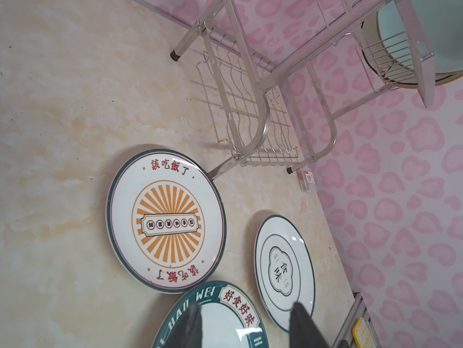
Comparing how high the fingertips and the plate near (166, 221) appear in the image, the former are lower.
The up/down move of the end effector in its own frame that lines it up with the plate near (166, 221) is 0.11 metres down.
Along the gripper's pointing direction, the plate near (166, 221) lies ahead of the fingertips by 0.21 metres.
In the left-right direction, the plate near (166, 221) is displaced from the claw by 0.10 metres to the left.
